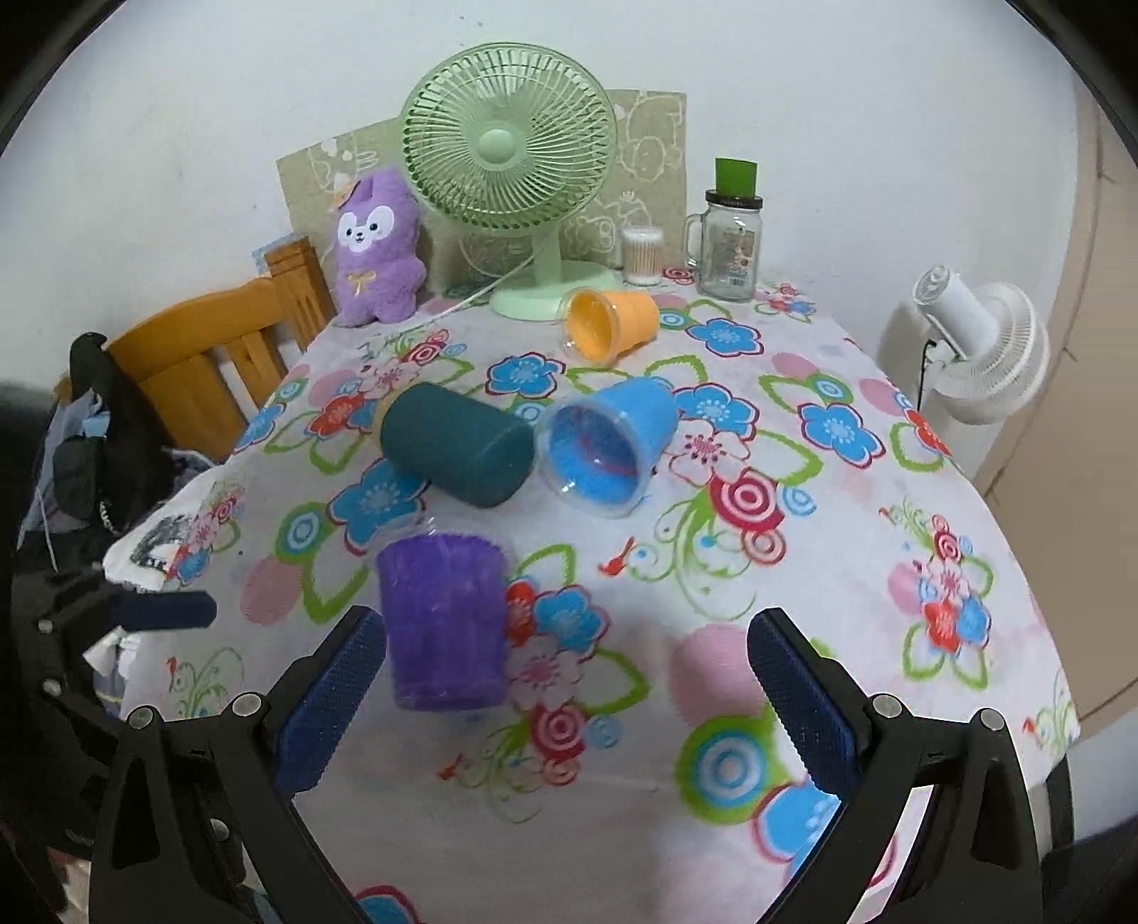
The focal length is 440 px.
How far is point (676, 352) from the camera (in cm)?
41.5
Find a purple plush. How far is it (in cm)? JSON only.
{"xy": [381, 274], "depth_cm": 49.0}
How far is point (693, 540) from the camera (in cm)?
25.9
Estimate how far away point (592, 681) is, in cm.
20.5
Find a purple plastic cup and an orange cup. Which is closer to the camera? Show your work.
Purple plastic cup: at (440, 582), depth ≈ 17.9 cm
Orange cup: at (602, 325), depth ≈ 39.7 cm
Compare the depths: 17.9 < 39.7
Closer to the camera: purple plastic cup
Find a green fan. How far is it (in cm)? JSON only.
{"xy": [507, 129], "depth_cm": 29.4}
